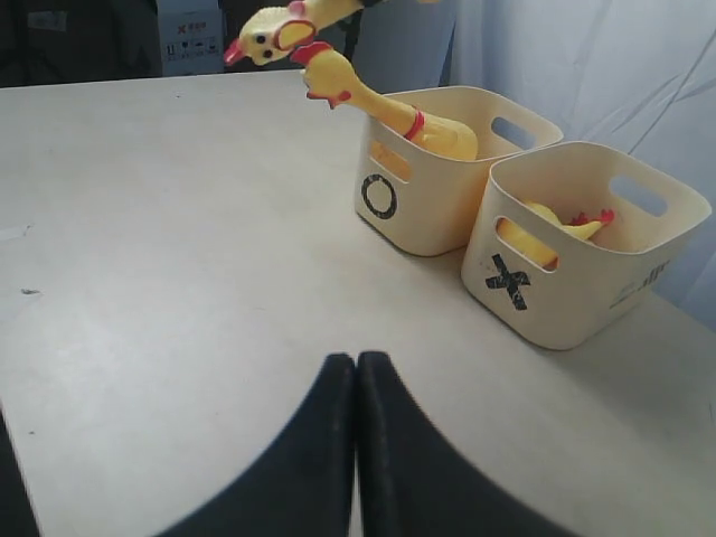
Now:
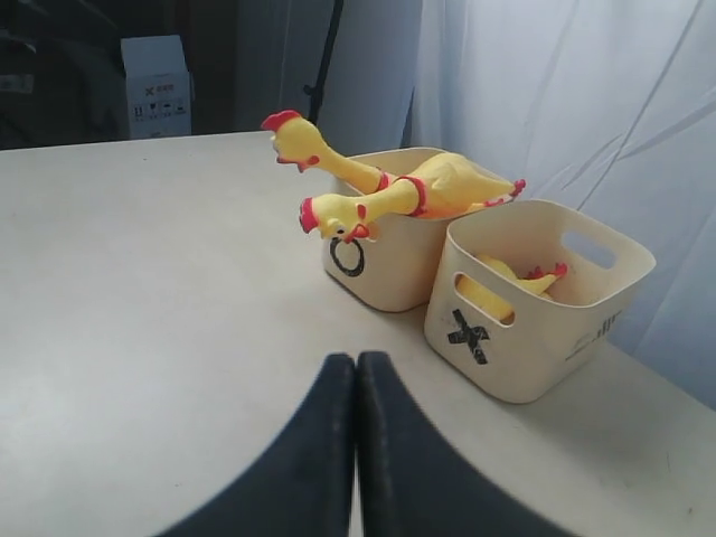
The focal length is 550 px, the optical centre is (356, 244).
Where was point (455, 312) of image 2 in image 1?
[495, 257]
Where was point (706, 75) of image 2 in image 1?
out of view
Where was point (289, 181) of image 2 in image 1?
[322, 121]
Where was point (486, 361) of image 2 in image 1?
[525, 307]
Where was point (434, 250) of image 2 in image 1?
[474, 192]
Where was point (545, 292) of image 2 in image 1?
[589, 239]
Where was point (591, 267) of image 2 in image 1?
[640, 214]
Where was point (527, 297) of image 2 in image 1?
[573, 242]
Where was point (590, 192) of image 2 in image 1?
[642, 136]
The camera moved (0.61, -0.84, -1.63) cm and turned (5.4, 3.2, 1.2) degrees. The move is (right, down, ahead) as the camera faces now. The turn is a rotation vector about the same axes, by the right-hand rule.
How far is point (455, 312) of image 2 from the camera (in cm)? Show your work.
In image 1: (495, 257)
Lens distortion: small
With the camera's turn undone = (495, 257) rotated by (-5.4, -3.2, -1.2) degrees = (464, 306)
Disparity in x = 464 − 455 = 9 px, too small to triangulate
Estimated depth ≈ 59.9 cm
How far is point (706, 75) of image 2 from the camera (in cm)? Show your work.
In image 1: out of view, so can't triangulate
Estimated depth ≈ 70.1 cm
